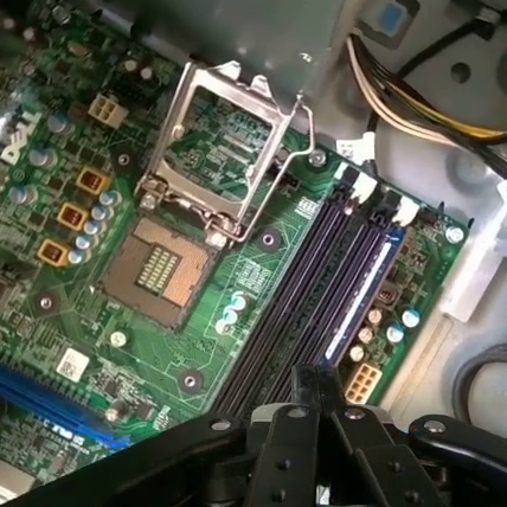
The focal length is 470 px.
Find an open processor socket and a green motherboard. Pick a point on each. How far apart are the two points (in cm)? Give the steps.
Open processor socket: at (156, 267), depth ≈ 21.3 cm
Green motherboard: at (21, 243), depth ≈ 21.3 cm
Gap in the image plane ≈ 6.3 cm
Depth gap = 21.3 − 21.3 = 0.0 cm
Total distance = √(gap in the image plane² + depth gap²) = √(6.3² + 0.0²) = 6.3 cm
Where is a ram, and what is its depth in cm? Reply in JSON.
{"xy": [370, 289], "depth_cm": 18.5}
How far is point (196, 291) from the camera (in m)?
0.21
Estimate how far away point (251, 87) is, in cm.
18.5
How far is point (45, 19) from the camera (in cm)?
20.8
